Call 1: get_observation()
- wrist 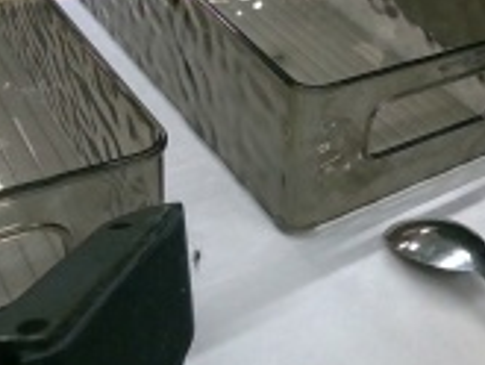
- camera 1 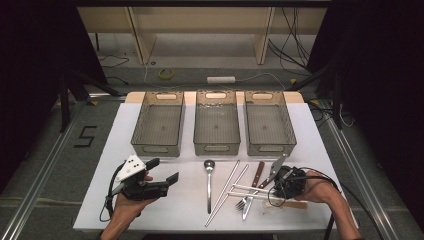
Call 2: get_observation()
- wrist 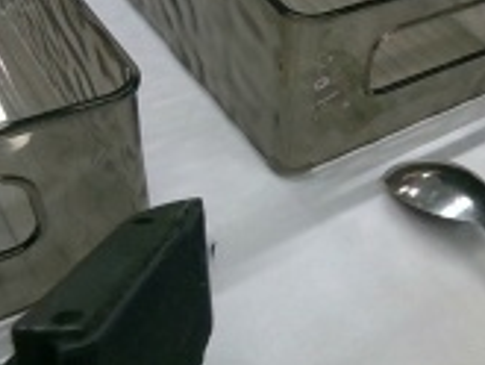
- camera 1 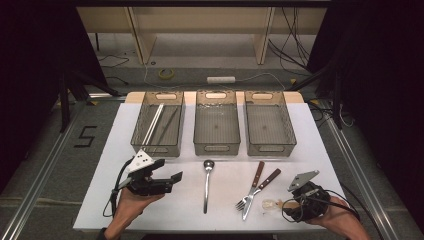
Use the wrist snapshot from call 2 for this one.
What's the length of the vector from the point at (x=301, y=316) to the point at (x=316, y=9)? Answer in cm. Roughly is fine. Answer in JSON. {"value_cm": 18}
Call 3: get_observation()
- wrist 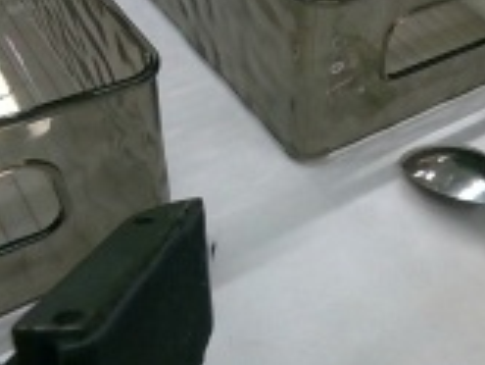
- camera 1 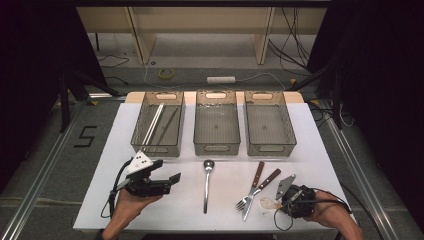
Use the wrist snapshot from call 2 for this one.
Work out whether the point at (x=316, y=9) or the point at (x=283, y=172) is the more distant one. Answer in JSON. {"value": "point at (x=316, y=9)"}
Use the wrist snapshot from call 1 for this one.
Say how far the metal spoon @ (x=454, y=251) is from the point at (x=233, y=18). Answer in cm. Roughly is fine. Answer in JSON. {"value_cm": 23}
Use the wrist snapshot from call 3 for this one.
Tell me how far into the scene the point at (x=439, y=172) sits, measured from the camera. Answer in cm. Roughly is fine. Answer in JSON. {"value_cm": 25}
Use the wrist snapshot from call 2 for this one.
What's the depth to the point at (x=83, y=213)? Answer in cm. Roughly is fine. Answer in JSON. {"value_cm": 20}
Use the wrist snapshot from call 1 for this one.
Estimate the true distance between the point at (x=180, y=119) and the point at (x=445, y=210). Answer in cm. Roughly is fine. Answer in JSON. {"value_cm": 14}
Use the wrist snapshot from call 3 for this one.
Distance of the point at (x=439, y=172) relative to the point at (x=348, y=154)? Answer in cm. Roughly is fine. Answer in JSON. {"value_cm": 4}
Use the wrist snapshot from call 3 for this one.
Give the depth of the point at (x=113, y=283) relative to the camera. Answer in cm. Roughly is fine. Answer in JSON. {"value_cm": 8}
